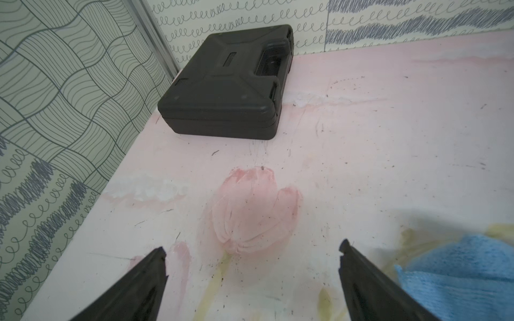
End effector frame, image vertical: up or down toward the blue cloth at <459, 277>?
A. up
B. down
B
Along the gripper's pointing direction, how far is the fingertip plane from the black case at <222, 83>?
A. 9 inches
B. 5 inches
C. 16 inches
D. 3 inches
A
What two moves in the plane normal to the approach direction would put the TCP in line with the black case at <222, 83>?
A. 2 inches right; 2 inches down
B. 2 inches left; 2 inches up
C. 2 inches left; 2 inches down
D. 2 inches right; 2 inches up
B
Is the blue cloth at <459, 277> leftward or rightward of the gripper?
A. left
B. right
B
